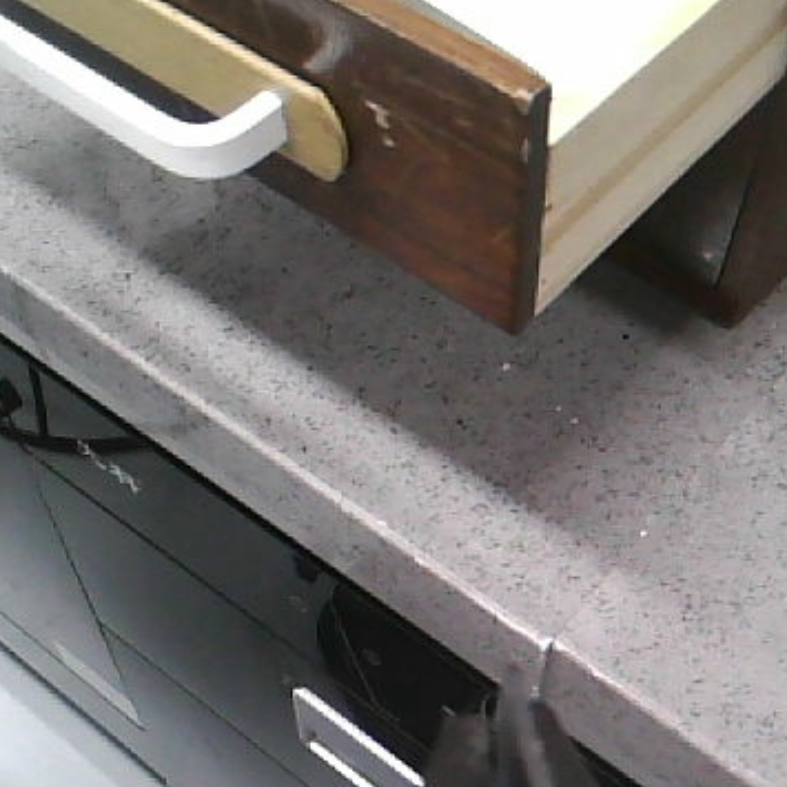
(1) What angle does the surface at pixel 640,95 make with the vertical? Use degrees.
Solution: 3°.
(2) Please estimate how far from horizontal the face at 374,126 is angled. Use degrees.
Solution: 88°.
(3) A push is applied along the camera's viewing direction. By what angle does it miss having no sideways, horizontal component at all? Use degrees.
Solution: 42°.
